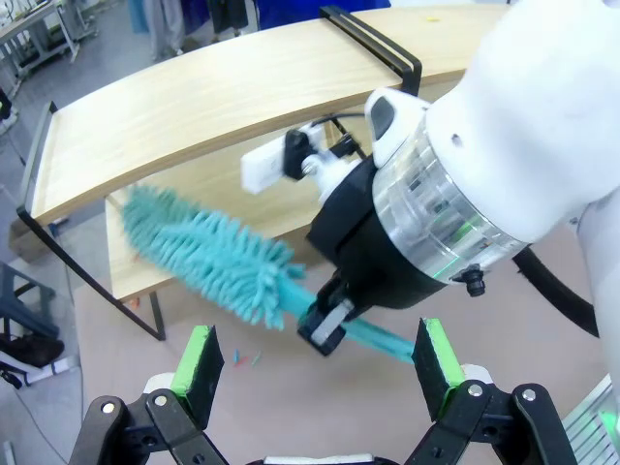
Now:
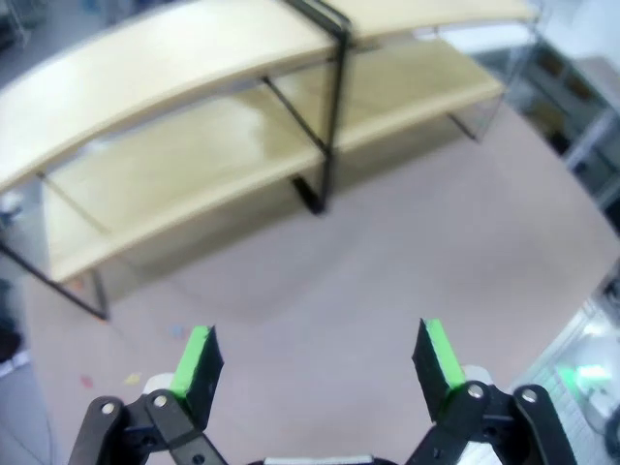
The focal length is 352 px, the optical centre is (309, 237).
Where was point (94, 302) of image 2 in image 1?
[151, 323]
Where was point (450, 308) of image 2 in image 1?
[503, 350]
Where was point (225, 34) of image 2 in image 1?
[303, 72]
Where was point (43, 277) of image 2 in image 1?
[101, 291]
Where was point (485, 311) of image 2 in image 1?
[536, 354]
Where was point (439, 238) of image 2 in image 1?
[495, 280]
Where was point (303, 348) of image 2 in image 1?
[357, 382]
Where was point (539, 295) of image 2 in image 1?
[587, 339]
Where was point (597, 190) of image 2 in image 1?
out of view
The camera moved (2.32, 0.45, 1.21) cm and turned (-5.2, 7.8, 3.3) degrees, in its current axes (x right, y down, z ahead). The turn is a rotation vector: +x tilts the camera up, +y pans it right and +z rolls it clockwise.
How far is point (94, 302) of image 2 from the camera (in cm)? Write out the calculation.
In image 1: (151, 323)
Lens distortion: too large to triangulate
Depth ≈ 51.9 cm
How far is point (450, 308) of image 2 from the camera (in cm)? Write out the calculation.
In image 1: (503, 350)
Lens distortion: too large to triangulate
Depth ≈ 54.3 cm
